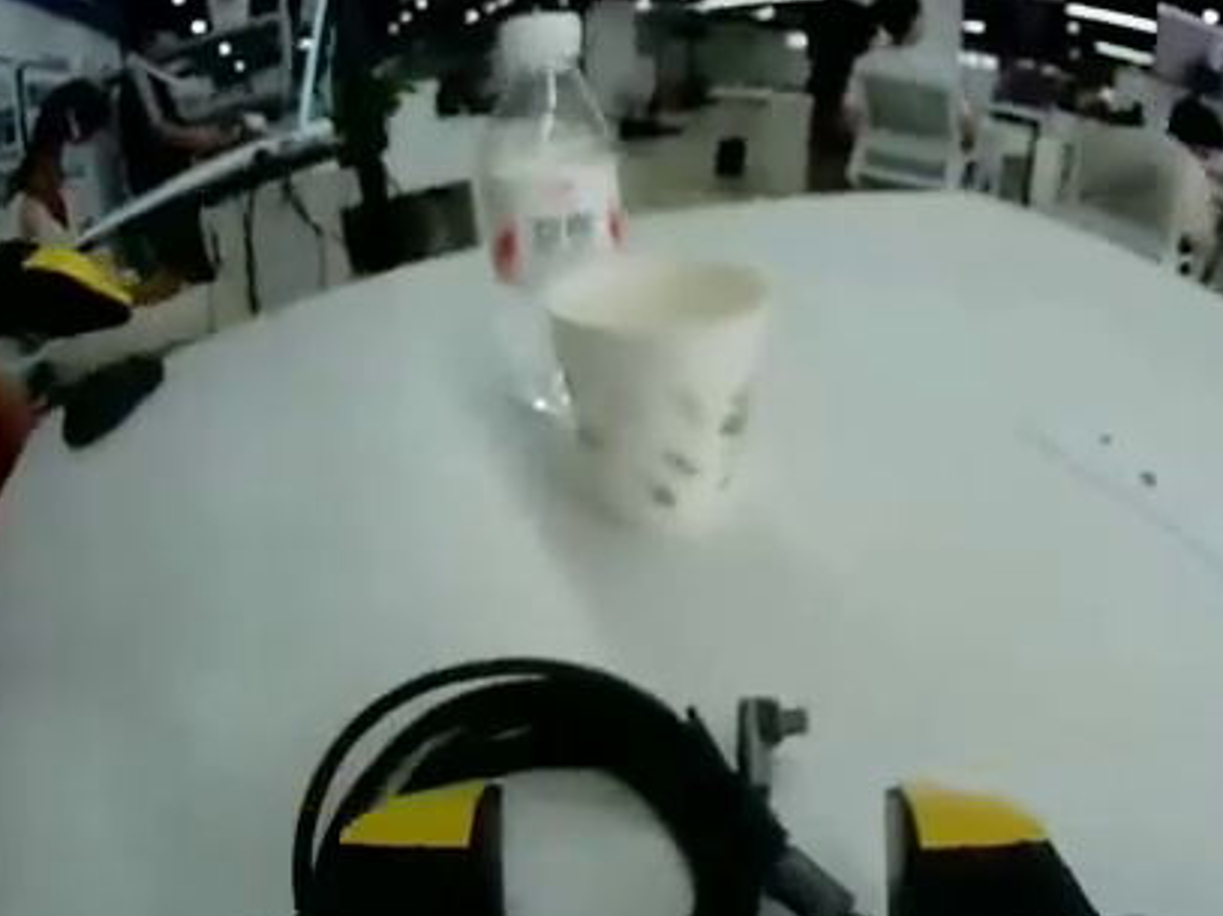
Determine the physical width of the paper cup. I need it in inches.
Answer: 2.2 inches
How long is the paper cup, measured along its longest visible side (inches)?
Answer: 3.7 inches
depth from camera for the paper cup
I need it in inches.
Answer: 6.8 inches
